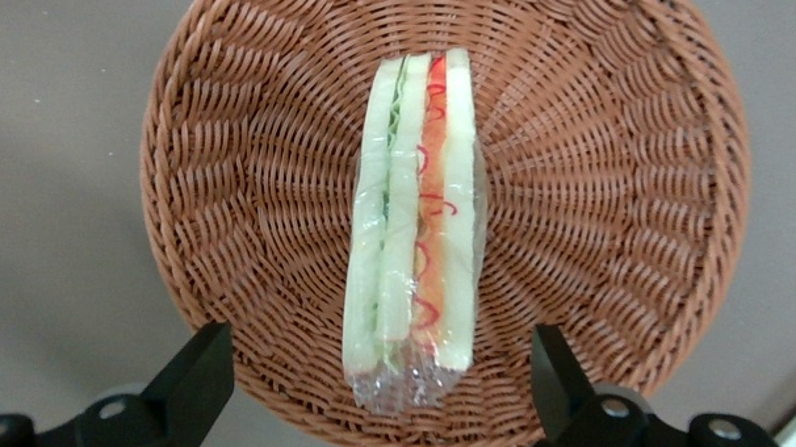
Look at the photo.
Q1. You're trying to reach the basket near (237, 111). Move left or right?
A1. That's left.

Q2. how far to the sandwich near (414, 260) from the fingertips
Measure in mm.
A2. roughly 37 mm

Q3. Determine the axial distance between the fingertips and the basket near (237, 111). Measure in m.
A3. It's 0.127 m.

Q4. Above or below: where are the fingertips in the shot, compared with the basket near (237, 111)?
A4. The fingertips appear below the basket near (237, 111) in the shot.

